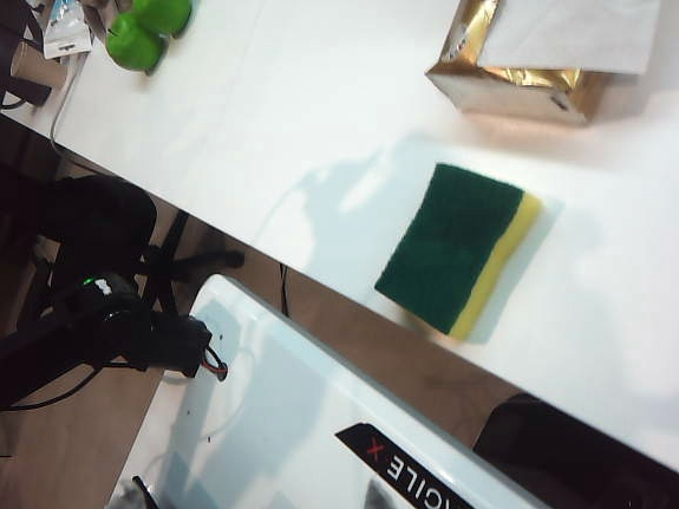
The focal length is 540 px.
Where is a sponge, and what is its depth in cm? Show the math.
Pixel: (472, 219)
Endpoints: (421, 317), (492, 179)
Size in pixels = √((492 − 421)² + (317 − 179)²) = 155 px
Actual size ≈ 9.9 cm
Depth = focal length × actual size ÷ size in pixels = 540 × 9.9 ÷ 155 = 34.5 cm
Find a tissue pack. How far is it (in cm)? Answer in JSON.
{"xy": [559, 95], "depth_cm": 30.6}
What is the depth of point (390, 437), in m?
0.394
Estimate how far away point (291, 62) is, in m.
0.585
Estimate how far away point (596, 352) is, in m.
0.303
